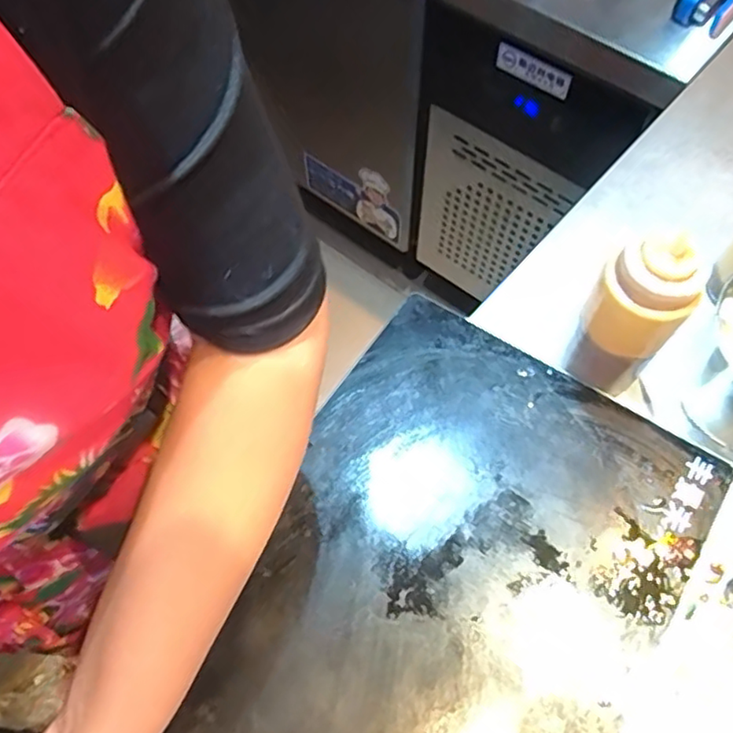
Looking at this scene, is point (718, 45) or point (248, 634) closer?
point (248, 634)

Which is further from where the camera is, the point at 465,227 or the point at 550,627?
the point at 465,227

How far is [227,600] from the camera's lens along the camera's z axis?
30.7 centimetres

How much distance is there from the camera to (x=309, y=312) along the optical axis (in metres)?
0.299

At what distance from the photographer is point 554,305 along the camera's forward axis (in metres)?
1.146

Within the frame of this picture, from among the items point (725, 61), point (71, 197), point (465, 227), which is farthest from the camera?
point (465, 227)

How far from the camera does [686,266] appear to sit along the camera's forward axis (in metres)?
0.400

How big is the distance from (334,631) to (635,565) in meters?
0.222

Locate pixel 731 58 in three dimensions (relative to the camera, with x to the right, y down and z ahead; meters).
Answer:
(0.416, -0.349, 0.729)

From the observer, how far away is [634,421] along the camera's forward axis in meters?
0.505

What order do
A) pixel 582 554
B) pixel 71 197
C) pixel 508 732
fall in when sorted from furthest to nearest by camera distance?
pixel 582 554
pixel 508 732
pixel 71 197

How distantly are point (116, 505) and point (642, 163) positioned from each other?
0.640m

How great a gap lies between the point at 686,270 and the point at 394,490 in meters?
0.252

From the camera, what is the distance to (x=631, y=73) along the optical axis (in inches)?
29.66

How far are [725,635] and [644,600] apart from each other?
0.070 metres

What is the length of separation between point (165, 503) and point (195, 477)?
0.065 ft

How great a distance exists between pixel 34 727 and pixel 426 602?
800 mm

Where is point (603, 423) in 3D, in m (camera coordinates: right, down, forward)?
(0.190, 0.047, 0.503)

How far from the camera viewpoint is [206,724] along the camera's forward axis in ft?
1.327

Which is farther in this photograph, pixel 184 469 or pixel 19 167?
pixel 184 469

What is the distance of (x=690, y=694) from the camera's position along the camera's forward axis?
0.411 meters

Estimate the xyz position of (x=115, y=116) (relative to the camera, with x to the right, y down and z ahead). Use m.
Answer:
(-0.080, -0.079, 0.206)

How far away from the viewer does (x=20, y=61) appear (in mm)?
172
